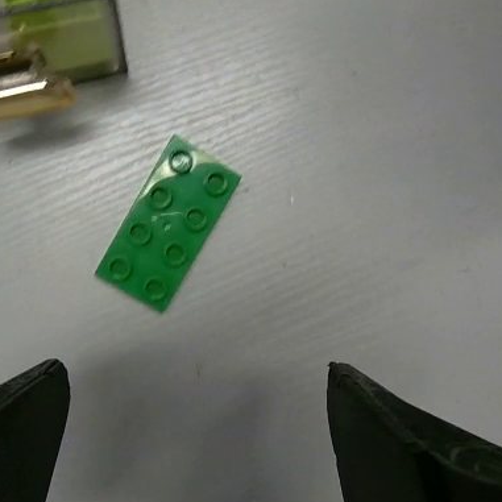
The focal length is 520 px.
Give an estimate of the overall length of the green square brick. (Unit: centimetres) Return JSON.
Answer:
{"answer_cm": 6.3}
What's the minimum gripper opening that fits around the green square brick? (Unit: centimetres) Return JSON.
Answer:
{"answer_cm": 3.2}
